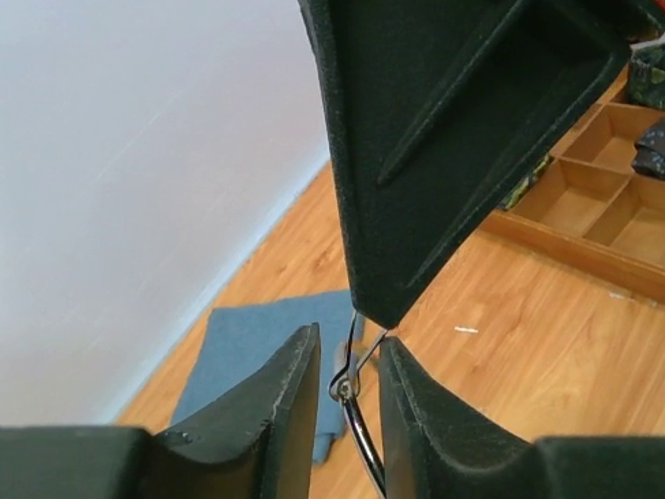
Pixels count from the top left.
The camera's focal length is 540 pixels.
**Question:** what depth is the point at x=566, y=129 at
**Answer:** ~11.3 centimeters

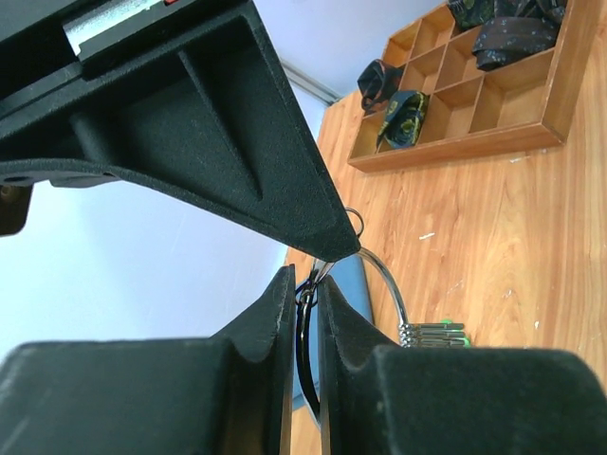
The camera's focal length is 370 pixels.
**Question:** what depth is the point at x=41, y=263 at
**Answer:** ~64.5 centimeters

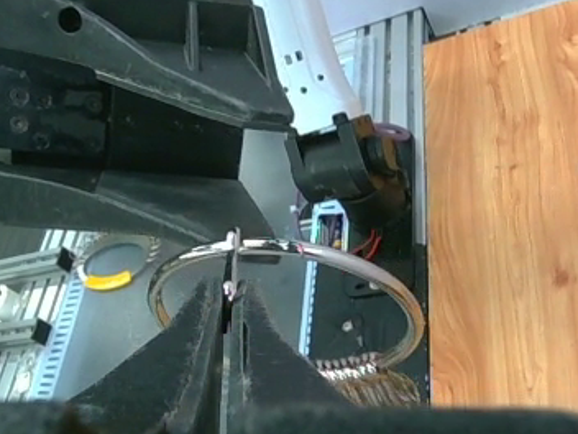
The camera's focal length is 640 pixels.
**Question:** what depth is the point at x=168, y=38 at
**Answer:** ~21.2 centimeters

